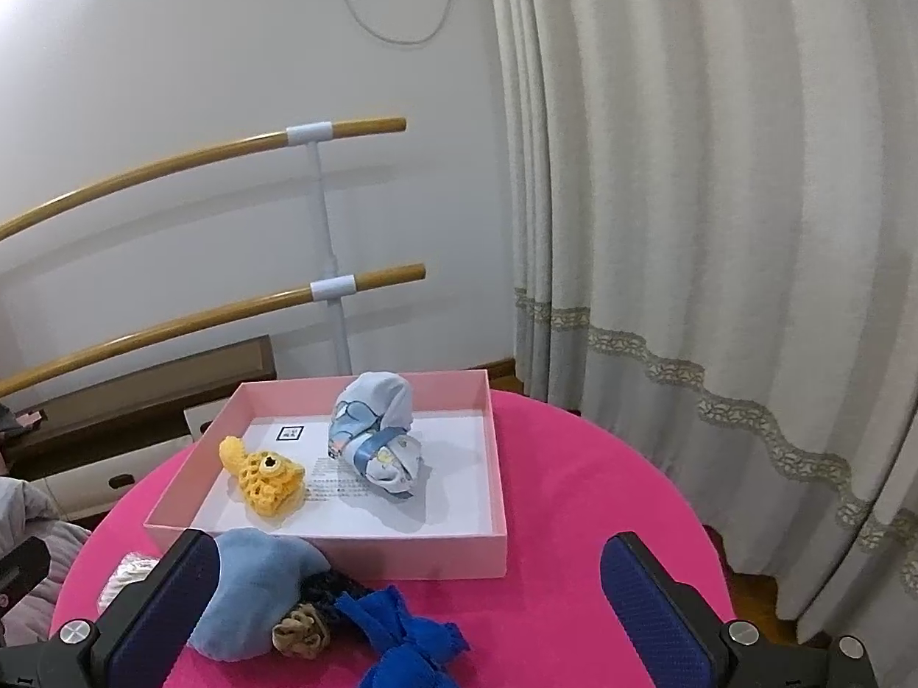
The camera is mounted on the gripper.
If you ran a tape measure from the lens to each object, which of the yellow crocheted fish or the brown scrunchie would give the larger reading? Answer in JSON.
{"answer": "the yellow crocheted fish"}
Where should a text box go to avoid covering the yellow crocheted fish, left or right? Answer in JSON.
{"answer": "right"}
